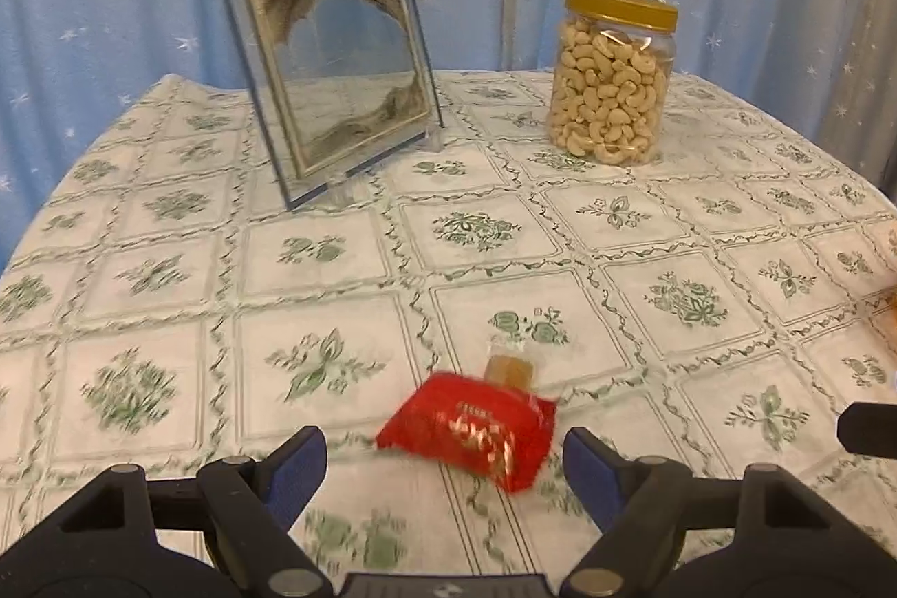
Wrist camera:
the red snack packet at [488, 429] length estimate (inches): 2
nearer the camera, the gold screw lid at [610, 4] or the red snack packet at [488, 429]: red snack packet
